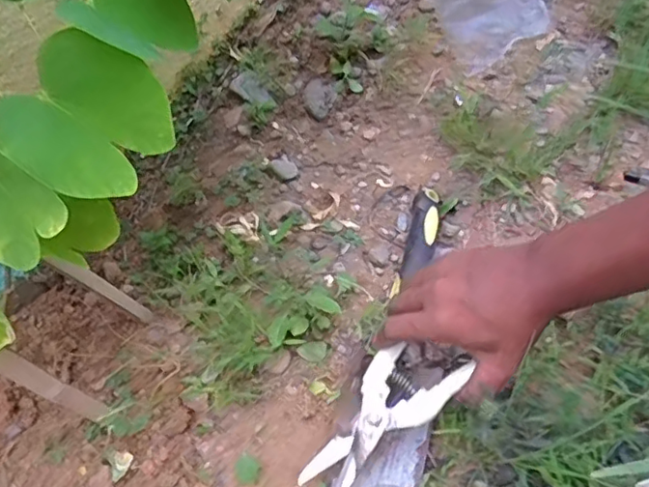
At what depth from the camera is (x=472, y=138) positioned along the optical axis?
23.27 inches

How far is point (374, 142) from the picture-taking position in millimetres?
608

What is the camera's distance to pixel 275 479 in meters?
0.470

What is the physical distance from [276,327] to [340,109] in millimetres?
250

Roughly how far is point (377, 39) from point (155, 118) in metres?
0.393

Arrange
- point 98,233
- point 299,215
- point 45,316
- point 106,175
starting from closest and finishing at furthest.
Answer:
point 106,175 → point 98,233 → point 45,316 → point 299,215

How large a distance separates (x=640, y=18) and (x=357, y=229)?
38.9 cm

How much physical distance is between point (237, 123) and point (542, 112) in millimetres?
310

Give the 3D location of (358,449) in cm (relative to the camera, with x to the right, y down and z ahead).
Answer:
(2.4, 14.6, 42.5)

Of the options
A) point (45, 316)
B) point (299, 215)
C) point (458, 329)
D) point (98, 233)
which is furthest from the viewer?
point (299, 215)

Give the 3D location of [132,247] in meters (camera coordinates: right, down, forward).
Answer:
(-0.173, 0.004, 0.533)

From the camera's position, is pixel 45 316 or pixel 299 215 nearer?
pixel 45 316

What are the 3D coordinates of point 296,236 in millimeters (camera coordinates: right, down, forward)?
(-26, -7, 559)

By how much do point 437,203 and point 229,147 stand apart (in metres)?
0.211

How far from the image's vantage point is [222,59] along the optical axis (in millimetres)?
623

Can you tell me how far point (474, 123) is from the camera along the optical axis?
0.596 m

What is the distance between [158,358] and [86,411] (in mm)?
75

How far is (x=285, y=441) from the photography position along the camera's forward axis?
480 mm

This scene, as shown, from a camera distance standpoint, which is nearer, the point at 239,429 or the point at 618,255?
the point at 618,255

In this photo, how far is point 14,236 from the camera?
11.64 inches

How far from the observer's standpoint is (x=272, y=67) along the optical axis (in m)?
0.628

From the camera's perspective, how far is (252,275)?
52.9 centimetres
